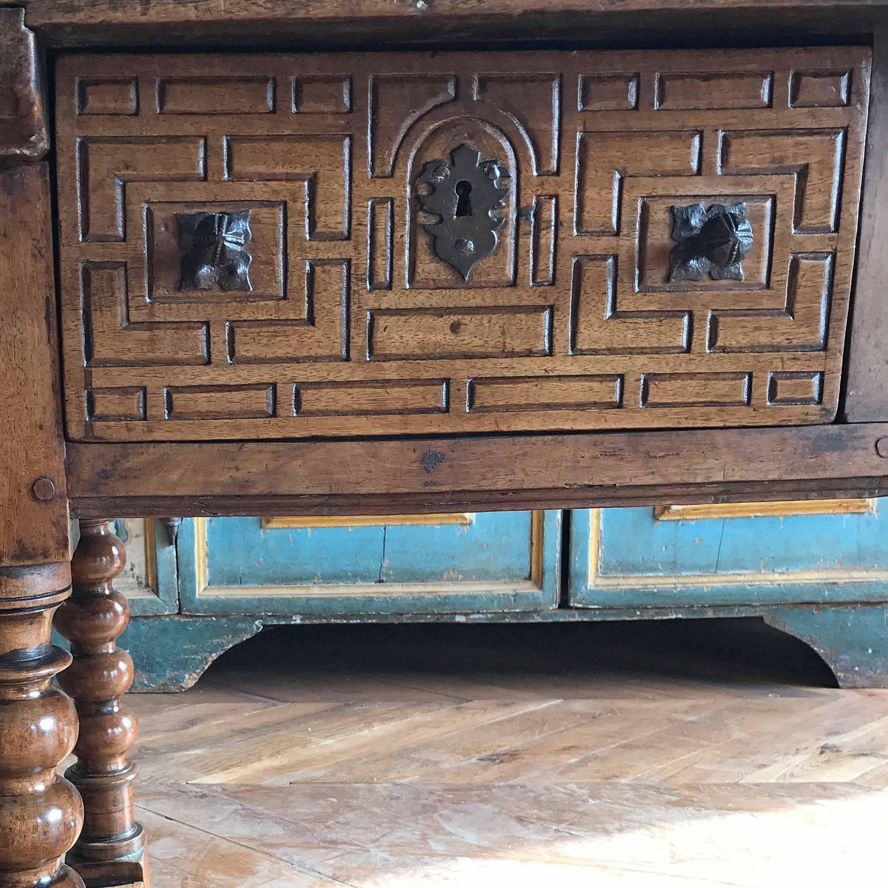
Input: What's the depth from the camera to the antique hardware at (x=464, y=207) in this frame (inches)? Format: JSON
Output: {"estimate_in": 43.9}
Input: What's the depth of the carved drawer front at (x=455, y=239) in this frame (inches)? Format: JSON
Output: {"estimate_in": 43.9}
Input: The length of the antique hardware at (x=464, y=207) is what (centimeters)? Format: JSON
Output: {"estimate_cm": 7.5}
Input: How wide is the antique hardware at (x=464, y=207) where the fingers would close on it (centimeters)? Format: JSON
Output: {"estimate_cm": 4.7}
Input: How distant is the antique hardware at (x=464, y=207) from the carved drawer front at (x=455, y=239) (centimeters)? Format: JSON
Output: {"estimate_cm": 1.8}
